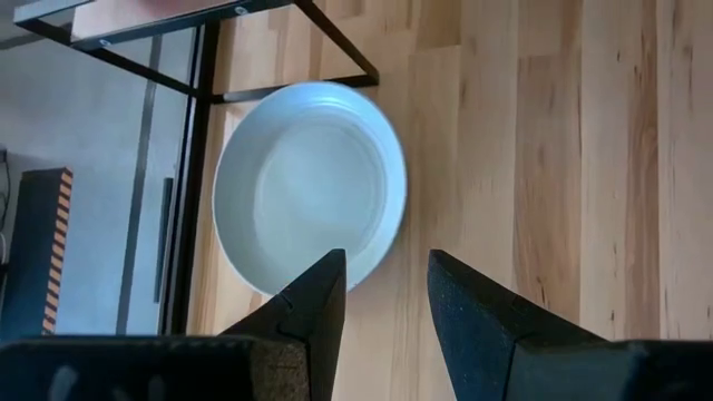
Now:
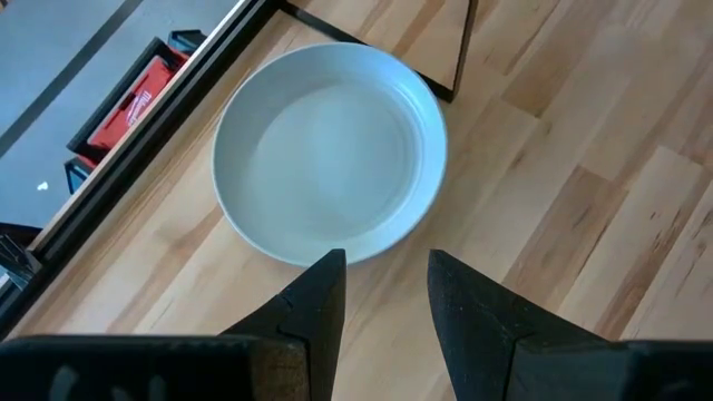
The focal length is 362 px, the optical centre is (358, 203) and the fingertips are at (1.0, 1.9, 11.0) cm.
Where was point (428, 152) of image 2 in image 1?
[382, 139]
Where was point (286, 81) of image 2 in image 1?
[246, 153]
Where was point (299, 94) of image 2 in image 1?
[262, 154]
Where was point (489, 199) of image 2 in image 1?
[459, 140]
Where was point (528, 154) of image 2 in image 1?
[469, 79]
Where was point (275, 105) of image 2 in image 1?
[250, 173]
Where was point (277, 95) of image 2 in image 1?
[247, 164]
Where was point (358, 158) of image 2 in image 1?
[335, 180]
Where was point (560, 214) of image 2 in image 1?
[530, 108]
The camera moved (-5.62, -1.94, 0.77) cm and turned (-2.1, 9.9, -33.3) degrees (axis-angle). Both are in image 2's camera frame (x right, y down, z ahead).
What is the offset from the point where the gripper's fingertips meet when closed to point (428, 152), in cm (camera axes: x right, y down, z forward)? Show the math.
Match in image 1: (382, 139)
Lens distortion: small
Corrected for the turn = (382, 139) rotated by (2.1, -9.9, 33.3) degrees = (358, 132)
Parallax in x = 358 - 428 = -70 px
Pixels from centre = 358 - 358 = 0 px
Depth = (focal length × move right - pixels from centre × move ahead) / parallax = (362 × (-5.62) - 0 × 0.77) / (-70) = (-2034.44 - 0) / (-70) = -2034.44 / (-70) = 29.1 cm
Right of the camera = (x - centre x) × depth / focal length = (428 - 358) × 29.1 / 362 = 5.6 cm
Down from the camera = (y - centre y) × depth / focal length = (152 - 203) × 29.1 / 362 = -4.1 cm
From the fingertips = (right, down, depth) - fingertips = (5.6, -4.1, 29.1) - (1.0, 1.9, 11.0) = (4.6, -6.0, 18.1) cm
Would the fingertips close on that exact spot? no
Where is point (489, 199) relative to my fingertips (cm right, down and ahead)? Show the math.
Match in image 1: (459, 140)
Lens distortion: small
Corrected for the turn = (459, 140) rotated by (2.1, -9.9, 33.3) degrees = (418, 176)
Parallax in x = 418 - 489 = -71 px
Pixels from centre = 418 - 358 = 60 px
Depth = (focal length × move right - pixels from centre × move ahead) / parallax = (362 × (-5.62) - 60 × 0.77) / (-71) = (-2034.44 - 46.2) / (-71) = -2080.64 / (-71) = 29.3 cm
Right of the camera = (x - centre x) × depth / focal length = (489 - 358) × 29.3 / 362 = 10.6 cm
Down from the camera = (y - centre y) × depth / focal length = (199 - 203) × 29.3 / 362 = -0.3 cm
From the fingertips = (right, down, depth) - fingertips = (10.6, -0.3, 29.3) - (1.0, 1.9, 11.0) = (9.6, -2.2, 18.3) cm
Would the fingertips close on that exact spot? no
